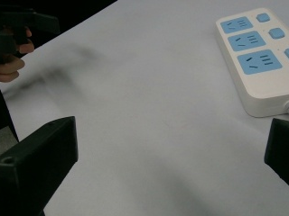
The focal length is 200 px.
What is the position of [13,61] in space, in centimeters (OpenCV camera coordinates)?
(-21.4, -7.6, 32.4)

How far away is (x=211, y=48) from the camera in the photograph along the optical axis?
28.2 centimetres

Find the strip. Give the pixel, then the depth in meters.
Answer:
[271,54], 0.196 meters

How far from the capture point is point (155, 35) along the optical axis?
1.191ft

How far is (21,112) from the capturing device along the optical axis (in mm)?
338

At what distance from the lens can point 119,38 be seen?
405 millimetres

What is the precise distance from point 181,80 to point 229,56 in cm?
6.6

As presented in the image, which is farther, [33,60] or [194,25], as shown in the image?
[33,60]

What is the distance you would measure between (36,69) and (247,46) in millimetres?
418

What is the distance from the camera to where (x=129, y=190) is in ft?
0.60

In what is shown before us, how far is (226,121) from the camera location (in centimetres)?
19.5

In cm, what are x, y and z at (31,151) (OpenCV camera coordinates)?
(-3.7, 1.4, 6.4)

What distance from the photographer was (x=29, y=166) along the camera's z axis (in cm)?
6.2

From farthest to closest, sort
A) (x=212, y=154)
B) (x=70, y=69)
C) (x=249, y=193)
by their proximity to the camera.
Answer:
1. (x=70, y=69)
2. (x=212, y=154)
3. (x=249, y=193)

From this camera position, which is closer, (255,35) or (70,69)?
(255,35)

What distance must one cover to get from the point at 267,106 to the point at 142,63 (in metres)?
0.20

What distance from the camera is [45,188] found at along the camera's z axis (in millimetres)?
70

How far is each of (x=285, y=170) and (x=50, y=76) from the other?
1.338 feet
